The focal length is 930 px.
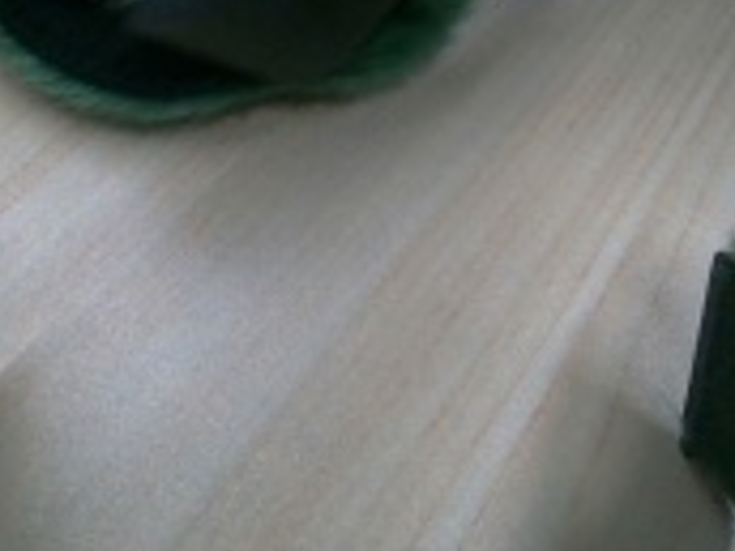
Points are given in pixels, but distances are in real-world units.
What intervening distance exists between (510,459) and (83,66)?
0.223 feet

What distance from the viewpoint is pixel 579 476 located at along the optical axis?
0.352 feet

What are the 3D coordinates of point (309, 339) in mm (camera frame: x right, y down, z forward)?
(-7, 8, 111)

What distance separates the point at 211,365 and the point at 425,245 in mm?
31

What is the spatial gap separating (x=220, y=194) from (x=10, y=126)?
3.0cm

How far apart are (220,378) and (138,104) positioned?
3.7 centimetres

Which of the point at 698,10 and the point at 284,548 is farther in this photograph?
the point at 698,10

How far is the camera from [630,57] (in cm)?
13.5

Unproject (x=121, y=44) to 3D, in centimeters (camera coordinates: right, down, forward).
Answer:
(-3.0, -2.8, 10.8)

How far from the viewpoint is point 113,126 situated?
4.73 inches

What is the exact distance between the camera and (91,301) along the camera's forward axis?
10.9cm

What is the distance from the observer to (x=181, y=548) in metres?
0.098

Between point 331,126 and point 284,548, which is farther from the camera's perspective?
point 331,126

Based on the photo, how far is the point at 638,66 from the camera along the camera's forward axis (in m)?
0.134

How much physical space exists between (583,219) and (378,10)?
0.037 meters

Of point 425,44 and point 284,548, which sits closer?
point 284,548

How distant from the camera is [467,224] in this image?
0.120m

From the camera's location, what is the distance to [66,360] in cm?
10.6

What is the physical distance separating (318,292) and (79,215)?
0.032 metres

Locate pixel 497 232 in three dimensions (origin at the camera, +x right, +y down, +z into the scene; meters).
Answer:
(0.016, -0.005, 0.120)

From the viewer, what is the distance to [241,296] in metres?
0.112
